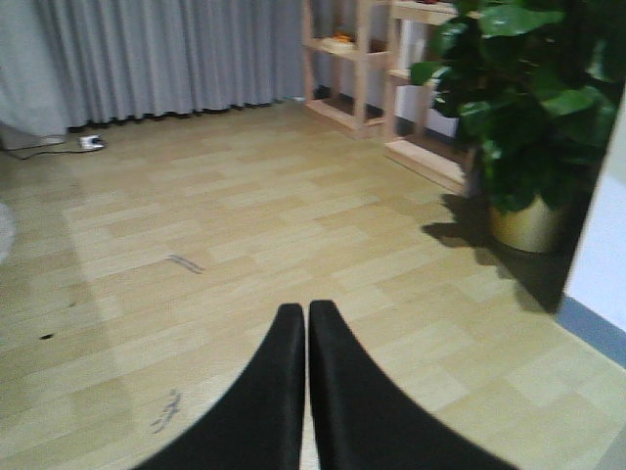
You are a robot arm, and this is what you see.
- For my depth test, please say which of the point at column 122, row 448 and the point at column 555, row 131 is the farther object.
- The point at column 555, row 131
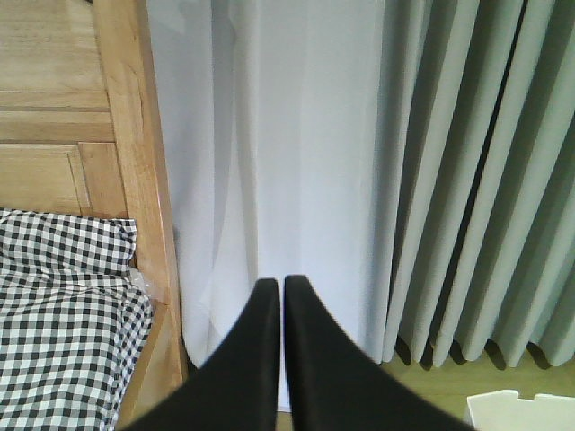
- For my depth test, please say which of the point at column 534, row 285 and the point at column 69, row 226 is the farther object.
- The point at column 534, row 285
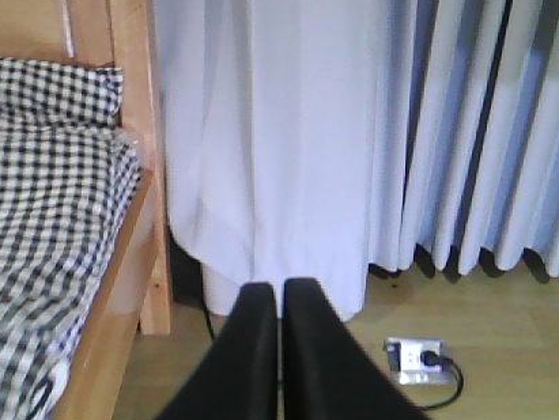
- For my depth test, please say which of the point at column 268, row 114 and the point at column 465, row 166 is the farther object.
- The point at column 465, row 166
